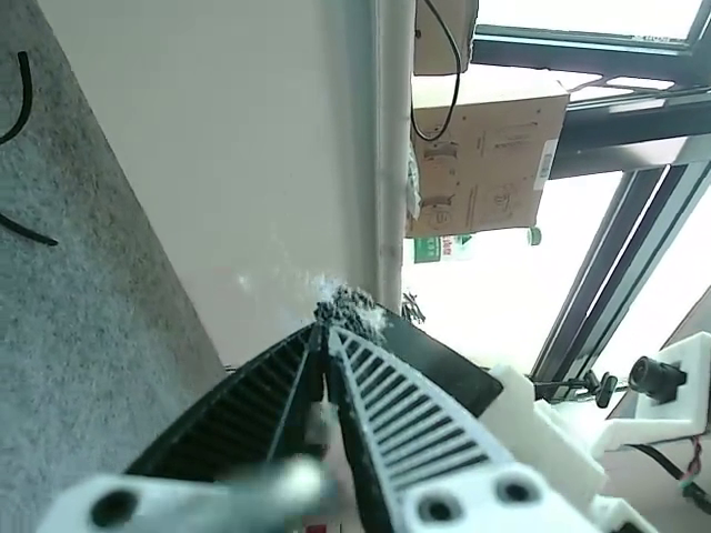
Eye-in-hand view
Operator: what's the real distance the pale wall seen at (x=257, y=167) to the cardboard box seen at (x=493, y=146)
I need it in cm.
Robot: about 22.5 cm
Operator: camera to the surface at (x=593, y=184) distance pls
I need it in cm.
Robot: about 65.1 cm
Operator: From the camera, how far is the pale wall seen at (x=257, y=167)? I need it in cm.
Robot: about 48.0 cm
